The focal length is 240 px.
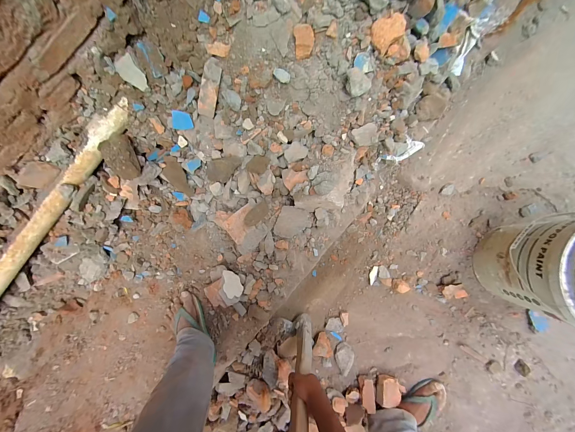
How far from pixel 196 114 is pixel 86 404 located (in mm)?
1041

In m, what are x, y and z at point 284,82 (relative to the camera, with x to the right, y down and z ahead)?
(-0.007, -0.351, 0.644)

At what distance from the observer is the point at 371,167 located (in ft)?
2.58

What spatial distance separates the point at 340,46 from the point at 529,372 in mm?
1264

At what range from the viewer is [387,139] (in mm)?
732

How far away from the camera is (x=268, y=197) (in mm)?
773

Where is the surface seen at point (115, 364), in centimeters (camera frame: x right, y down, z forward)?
(-59.6, 51.2, 84.4)

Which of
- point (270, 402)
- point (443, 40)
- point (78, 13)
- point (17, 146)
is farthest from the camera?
point (270, 402)

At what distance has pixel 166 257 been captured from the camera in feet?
2.79

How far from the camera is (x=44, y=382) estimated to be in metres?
0.84

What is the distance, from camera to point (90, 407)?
2.751 feet

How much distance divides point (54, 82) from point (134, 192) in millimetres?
325

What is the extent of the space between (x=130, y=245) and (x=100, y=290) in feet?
0.67

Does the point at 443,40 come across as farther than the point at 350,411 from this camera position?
No

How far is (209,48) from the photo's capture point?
2.031 feet

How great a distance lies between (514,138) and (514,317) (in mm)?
649

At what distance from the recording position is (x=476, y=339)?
90.2 cm

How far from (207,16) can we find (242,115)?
0.23m

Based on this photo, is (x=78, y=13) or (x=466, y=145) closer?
(x=78, y=13)

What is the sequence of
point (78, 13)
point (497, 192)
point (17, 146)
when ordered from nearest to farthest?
point (78, 13), point (17, 146), point (497, 192)

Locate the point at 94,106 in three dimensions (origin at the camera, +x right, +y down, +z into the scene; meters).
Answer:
(-0.520, -0.294, 0.658)

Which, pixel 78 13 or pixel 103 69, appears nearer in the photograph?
pixel 78 13

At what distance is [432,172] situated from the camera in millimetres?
918
